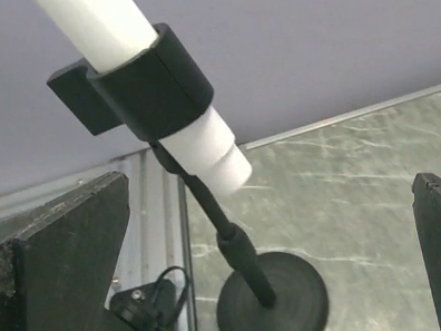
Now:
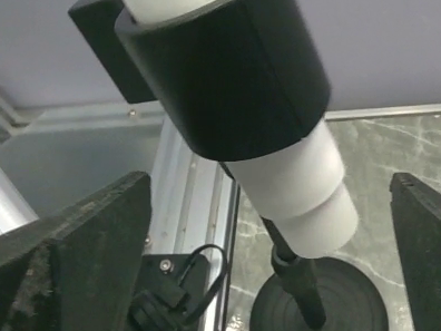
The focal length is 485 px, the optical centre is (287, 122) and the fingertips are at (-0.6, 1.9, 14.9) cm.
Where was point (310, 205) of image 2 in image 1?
[216, 158]
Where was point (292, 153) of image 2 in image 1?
[199, 127]
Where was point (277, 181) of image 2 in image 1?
[194, 145]
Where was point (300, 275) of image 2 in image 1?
[241, 250]
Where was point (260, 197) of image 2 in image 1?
[186, 158]
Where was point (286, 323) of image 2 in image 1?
[246, 309]
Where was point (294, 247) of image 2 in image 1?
[215, 193]
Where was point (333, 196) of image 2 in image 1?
[233, 151]
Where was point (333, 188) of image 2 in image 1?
[232, 146]
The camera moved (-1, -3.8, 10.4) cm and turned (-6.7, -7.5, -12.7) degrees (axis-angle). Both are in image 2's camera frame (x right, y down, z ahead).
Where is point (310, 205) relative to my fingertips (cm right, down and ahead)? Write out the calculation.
In image 1: (216, 158)
Lens distortion: small
With the camera's turn undone = (216, 158) rotated by (6.7, 7.5, 12.7) degrees = (280, 92)
Parallax in y = 92 - 205 = -113 px
Pixels from centre = 92 - 122 = -30 px
Depth = (focal length * move down - pixels from centre * move ahead) / parallax = (485 * (-3.8) - (-30) * 10.4) / (-113) = (-1843 - (-312)) / (-113) = -1531 / (-113) = 13.5 cm
Right of the camera = (x - centre x) * depth / focal length = (310 - 287) * 13.5 / 485 = 0.6 cm
Down from the camera = (y - centre y) * depth / focal length = (205 - 122) * 13.5 / 485 = 2.3 cm
From the fingertips = (right, down, depth) - fingertips = (0.6, 2.3, 13.5) - (-0.6, 1.9, 14.9) = (1.2, 0.4, -1.4) cm
If I closed now, would that point be between the fingertips? yes
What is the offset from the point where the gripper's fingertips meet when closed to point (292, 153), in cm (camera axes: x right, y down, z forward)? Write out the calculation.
In image 1: (199, 127)
Lens distortion: small
With the camera's turn undone = (199, 127) rotated by (6.7, 7.5, 12.7) degrees = (270, 58)
Parallax in y = 58 - 153 = -95 px
Pixels from centre = 58 - 122 = -64 px
Depth = (focal length * move down - pixels from centre * move ahead) / parallax = (485 * (-3.8) - (-64) * 10.4) / (-95) = (-1843 - (-665.6)) / (-95) = -1177.4 / (-95) = 12.4 cm
Right of the camera = (x - centre x) * depth / focal length = (292 - 287) * 12.4 / 485 = 0.1 cm
Down from the camera = (y - centre y) * depth / focal length = (153 - 122) * 12.4 / 485 = 0.8 cm
From the fingertips = (right, down, depth) - fingertips = (0.1, 0.8, 12.4) - (-0.6, 1.9, 14.9) = (0.7, -1.1, -2.5) cm
If I closed now, would that point be between the fingertips? no
